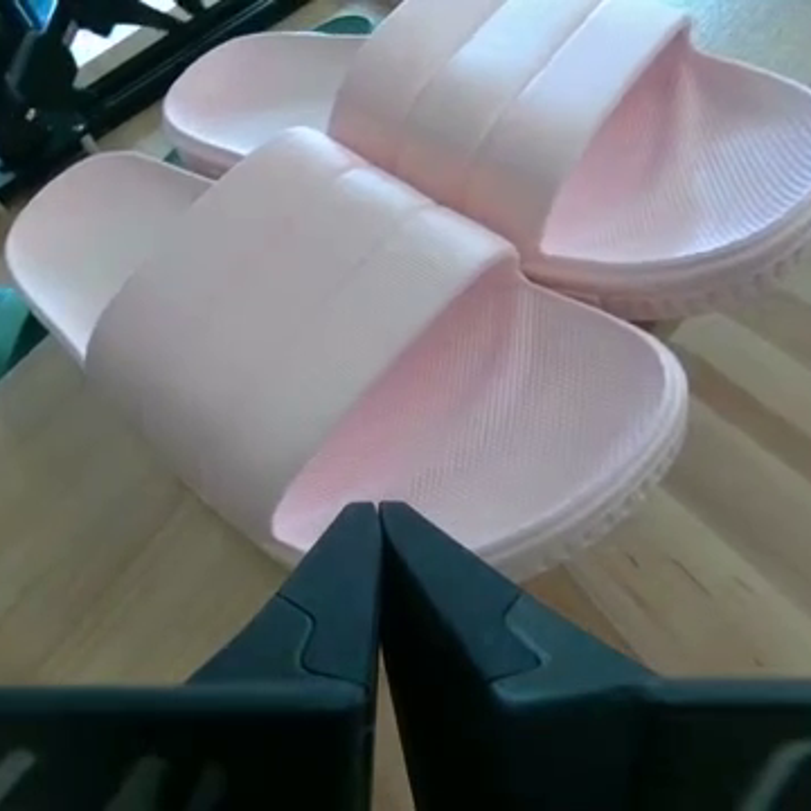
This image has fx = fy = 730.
**Question:** Is it true or false that the pink slide seen at (x=312, y=327) lies on the side of the textured footbed seen at (x=512, y=429) opposite the right?
[1] false
[2] true
**Answer:** 2

**Question:** Were the ribbed strap seen at (x=316, y=262) and the textured footbed seen at (x=512, y=429) swapped, would the camera then see the textured footbed seen at (x=512, y=429) to the right or left of the ribbed strap seen at (x=316, y=262)?
[1] left
[2] right
**Answer:** 1

